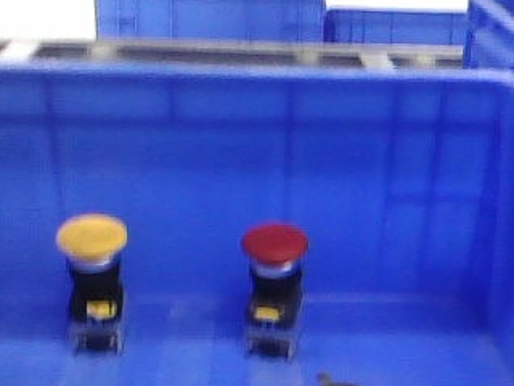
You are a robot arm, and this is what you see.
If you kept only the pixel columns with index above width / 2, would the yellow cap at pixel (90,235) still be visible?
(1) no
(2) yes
(1)
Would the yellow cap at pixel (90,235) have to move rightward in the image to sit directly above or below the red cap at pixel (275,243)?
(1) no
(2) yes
(2)
